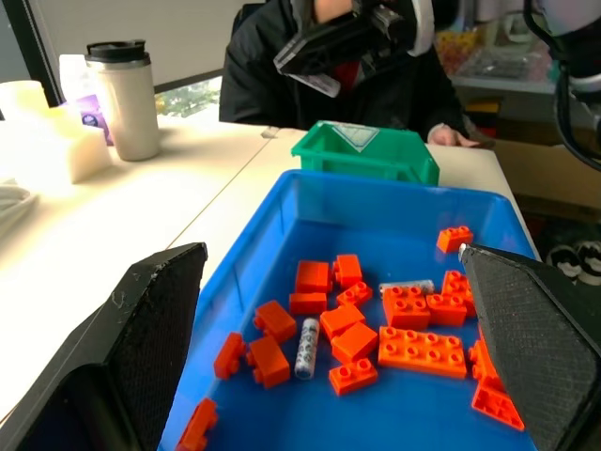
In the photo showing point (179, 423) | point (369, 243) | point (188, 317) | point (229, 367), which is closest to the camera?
point (188, 317)

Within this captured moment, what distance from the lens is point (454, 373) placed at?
0.814ft

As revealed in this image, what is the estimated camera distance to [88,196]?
1.502 ft

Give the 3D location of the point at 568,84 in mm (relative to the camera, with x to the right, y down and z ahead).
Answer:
(237, -129, 324)

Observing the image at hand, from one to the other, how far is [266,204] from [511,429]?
243 mm

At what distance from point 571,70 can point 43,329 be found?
0.482 metres

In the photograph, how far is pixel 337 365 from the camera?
0.845 feet

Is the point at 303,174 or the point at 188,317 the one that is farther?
the point at 303,174

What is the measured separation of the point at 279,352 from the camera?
249 millimetres

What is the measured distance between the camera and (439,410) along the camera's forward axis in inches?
9.10

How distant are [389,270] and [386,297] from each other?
5.6 cm

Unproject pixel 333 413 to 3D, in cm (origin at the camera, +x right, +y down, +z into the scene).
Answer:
(2.1, 11.5, 23.0)

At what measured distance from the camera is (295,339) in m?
0.274

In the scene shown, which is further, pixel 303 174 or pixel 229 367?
pixel 303 174

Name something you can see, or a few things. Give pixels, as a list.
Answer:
- dark jacket [269, 67]

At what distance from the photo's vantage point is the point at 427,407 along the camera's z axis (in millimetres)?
233

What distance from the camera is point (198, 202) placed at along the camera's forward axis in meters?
0.456
